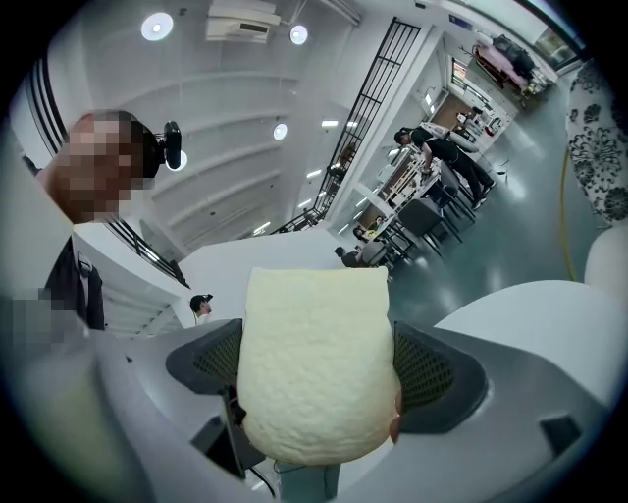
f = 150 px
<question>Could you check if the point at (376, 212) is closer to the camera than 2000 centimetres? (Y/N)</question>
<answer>Y</answer>
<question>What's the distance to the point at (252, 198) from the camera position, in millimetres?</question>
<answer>approximately 6552 millimetres</answer>
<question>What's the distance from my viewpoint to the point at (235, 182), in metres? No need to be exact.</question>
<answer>approximately 5.25 metres</answer>
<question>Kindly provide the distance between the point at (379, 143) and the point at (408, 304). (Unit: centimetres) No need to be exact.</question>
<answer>approximately 427 centimetres</answer>
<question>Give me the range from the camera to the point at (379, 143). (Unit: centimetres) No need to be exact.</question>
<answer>approximately 353 centimetres</answer>
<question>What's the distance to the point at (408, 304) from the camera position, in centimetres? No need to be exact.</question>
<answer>approximately 150 centimetres</answer>
